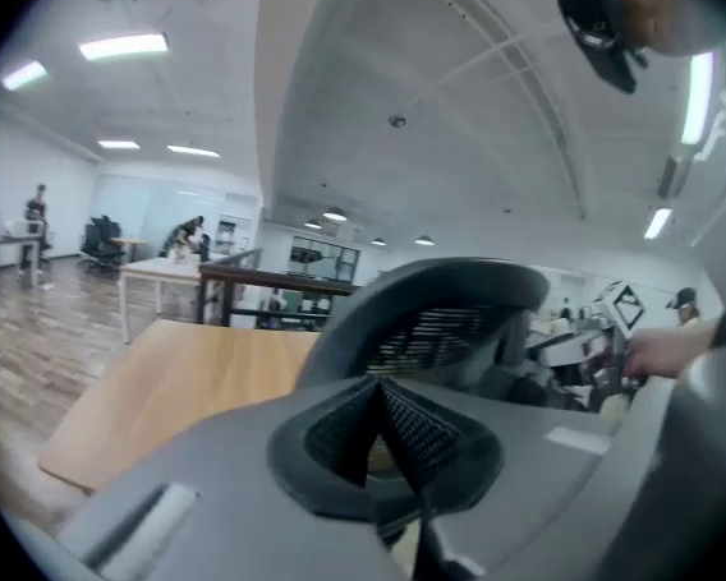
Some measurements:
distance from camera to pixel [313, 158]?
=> 3.726 m
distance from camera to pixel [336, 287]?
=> 1.402 m
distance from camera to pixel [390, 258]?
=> 6.492 m
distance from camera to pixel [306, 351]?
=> 0.848 m
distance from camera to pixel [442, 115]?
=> 1.991 m
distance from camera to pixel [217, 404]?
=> 0.417 m
